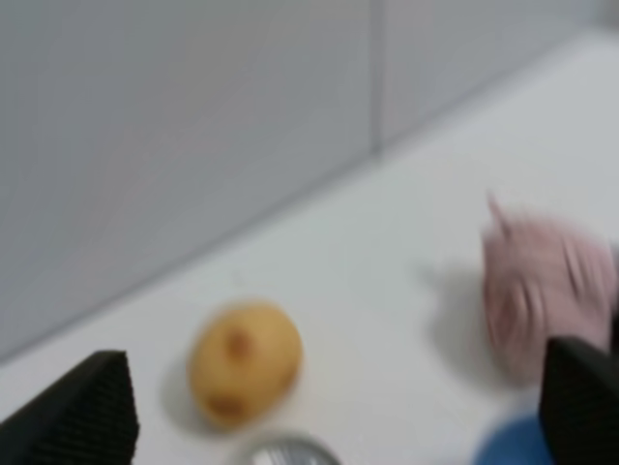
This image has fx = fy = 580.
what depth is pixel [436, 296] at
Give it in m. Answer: 0.418 m.
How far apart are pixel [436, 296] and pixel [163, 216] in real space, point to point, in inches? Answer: 8.0 in.
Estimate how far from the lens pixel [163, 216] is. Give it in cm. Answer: 41.8 cm.
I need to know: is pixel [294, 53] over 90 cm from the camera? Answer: No.
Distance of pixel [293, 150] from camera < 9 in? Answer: No.
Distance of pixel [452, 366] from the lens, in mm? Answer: 371 mm.
